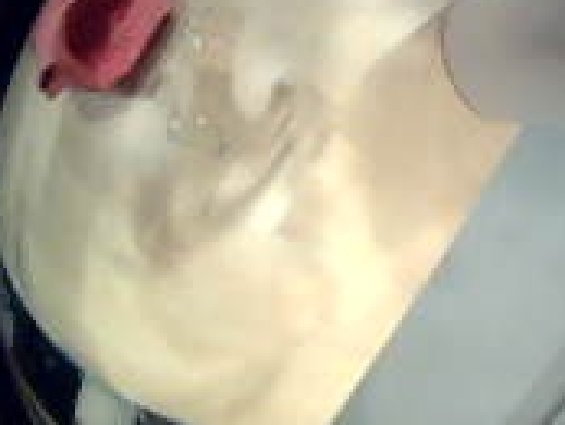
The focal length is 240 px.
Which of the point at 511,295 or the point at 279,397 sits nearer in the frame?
the point at 279,397

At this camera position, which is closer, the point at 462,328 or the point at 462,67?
the point at 462,67

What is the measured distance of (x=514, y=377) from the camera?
0.325 m

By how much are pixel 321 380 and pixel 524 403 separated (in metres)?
0.516

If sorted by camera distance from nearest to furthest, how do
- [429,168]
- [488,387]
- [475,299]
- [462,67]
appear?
[462,67] < [429,168] < [488,387] < [475,299]

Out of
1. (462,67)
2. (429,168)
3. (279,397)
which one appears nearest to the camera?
(462,67)

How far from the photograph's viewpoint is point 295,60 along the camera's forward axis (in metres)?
0.201

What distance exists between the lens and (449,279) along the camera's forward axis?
653 millimetres

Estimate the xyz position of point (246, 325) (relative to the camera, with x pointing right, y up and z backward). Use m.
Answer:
(-0.045, -0.112, -0.260)

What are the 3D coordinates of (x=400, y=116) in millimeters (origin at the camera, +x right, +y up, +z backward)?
(102, 95, -208)

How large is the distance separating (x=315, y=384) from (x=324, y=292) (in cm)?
13.9

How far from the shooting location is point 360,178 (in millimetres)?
224

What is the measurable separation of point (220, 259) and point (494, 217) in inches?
30.39

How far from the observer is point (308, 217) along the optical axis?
0.234 metres

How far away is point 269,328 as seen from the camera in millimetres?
262

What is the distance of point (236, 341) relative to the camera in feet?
0.870

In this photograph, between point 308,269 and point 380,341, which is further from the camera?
point 380,341

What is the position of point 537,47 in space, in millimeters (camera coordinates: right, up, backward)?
(145, 120, -81)

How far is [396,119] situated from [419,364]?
78.3cm

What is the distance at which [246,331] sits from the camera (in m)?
0.262

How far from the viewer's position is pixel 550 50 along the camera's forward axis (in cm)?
7.2

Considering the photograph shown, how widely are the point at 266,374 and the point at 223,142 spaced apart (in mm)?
248

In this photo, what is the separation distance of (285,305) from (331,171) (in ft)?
0.460
